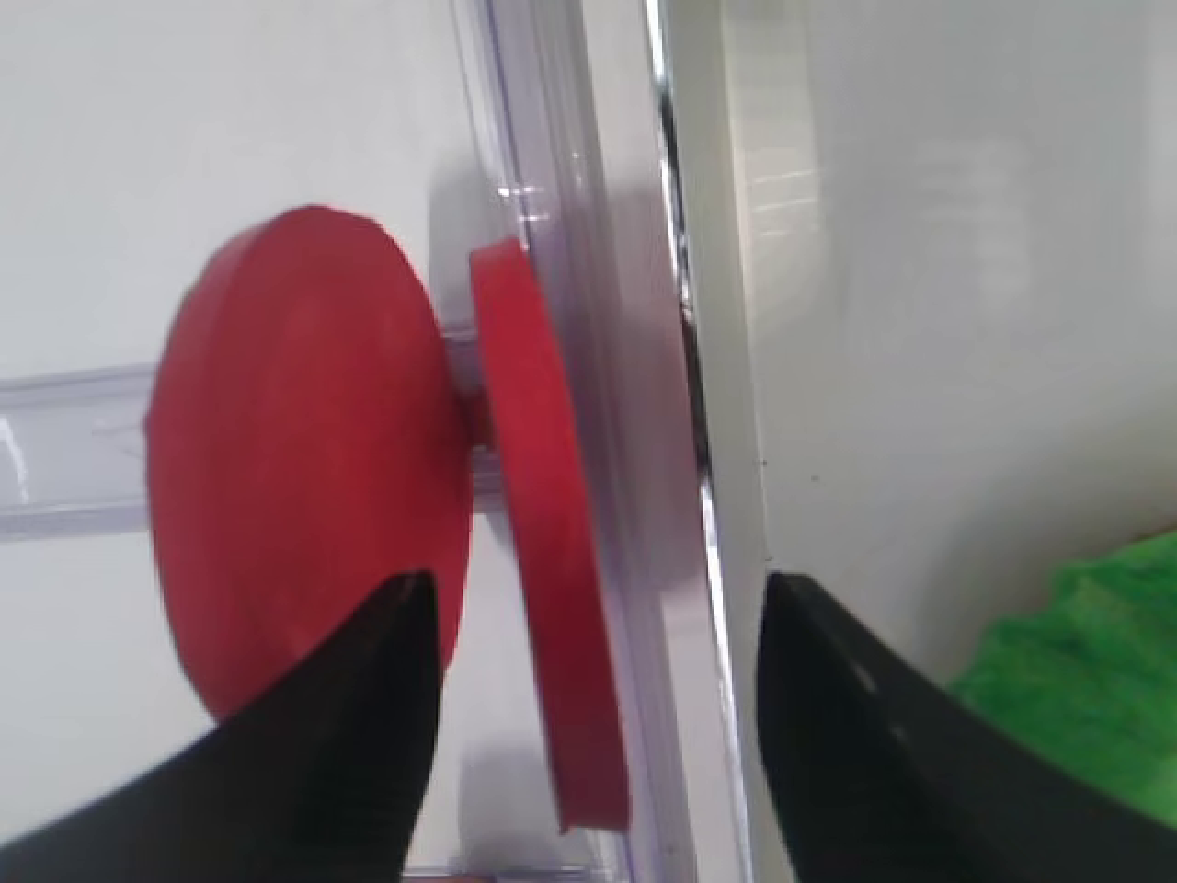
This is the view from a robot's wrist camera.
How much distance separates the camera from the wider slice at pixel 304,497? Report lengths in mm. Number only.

113

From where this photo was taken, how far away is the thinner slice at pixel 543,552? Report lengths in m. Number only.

0.097

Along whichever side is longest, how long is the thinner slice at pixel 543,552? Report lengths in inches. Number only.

2.9

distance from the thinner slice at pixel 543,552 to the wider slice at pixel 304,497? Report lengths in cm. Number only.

3.5

